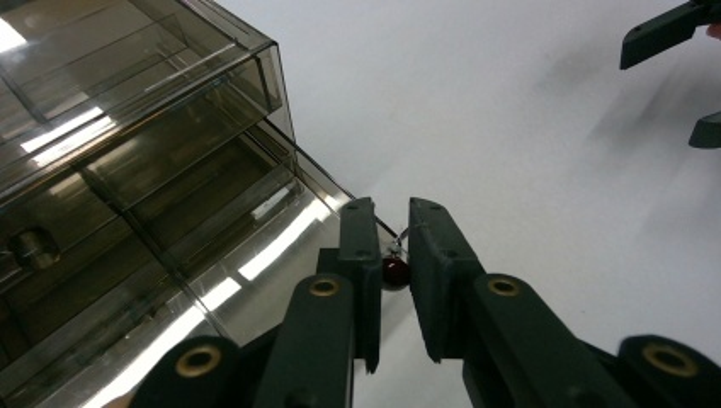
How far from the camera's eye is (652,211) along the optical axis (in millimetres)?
227

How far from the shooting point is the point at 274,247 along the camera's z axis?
208mm

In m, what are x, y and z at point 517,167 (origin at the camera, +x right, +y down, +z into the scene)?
(0.103, -0.024, 0.242)

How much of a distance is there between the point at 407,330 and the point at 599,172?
0.551 feet

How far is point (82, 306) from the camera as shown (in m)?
0.19

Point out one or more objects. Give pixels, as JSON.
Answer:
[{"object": "small dark red knob", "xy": [393, 272]}]

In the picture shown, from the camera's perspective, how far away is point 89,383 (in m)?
0.17

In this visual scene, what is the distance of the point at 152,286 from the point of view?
0.18 m

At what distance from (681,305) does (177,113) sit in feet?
0.85

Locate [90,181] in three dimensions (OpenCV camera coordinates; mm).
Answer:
(-87, -8, 119)

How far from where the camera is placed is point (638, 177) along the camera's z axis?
0.24m

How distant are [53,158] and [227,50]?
2.61 inches

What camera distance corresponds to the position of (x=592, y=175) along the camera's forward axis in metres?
0.24

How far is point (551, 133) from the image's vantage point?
25.9cm

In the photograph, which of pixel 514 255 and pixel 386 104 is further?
pixel 386 104

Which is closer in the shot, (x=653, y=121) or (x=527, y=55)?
(x=653, y=121)

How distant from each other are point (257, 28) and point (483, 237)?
0.834ft
